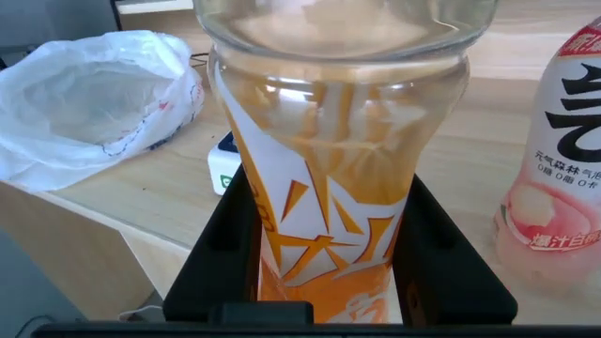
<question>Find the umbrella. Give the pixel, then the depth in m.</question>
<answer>I can't see the umbrella here.</answer>
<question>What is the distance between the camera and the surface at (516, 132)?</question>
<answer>around 0.386 m</answer>
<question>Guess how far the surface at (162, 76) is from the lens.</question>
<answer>around 0.597 m</answer>
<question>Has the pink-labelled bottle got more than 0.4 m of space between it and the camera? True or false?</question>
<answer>false</answer>
